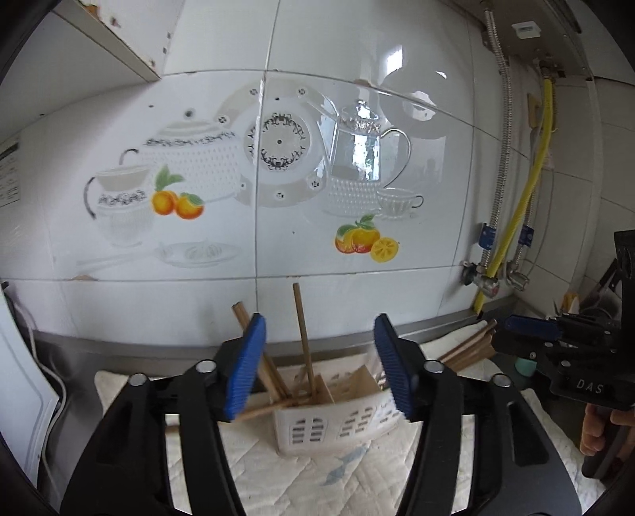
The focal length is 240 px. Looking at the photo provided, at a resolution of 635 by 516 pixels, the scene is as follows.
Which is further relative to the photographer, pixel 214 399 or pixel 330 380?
pixel 330 380

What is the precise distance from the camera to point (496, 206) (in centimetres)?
33.2

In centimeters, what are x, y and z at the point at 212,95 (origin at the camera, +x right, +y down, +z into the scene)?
(-11.8, -17.6, 20.5)

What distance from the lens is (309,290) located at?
1.077 feet

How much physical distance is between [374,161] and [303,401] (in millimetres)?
313

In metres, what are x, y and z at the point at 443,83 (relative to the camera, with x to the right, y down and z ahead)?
(0.187, -0.263, 0.268)

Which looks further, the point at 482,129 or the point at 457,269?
the point at 457,269

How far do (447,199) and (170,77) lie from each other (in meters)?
0.419

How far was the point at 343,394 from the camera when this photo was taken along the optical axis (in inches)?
12.27

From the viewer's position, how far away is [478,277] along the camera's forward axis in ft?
1.254

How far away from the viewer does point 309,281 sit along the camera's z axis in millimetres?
323

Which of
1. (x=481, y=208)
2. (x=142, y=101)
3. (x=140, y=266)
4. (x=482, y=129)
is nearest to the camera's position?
(x=142, y=101)

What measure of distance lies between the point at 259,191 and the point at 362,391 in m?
0.286

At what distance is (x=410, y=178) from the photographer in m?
0.310

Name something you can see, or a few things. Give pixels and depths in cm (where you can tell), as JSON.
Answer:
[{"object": "white slotted plastic holder", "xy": [337, 427], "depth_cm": 24.3}, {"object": "tiled wall", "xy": [278, 179], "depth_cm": 26.4}, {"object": "white appliance", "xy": [20, 397]}]

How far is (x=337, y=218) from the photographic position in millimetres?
302

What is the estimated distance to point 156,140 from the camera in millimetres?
204

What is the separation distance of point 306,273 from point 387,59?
313 millimetres
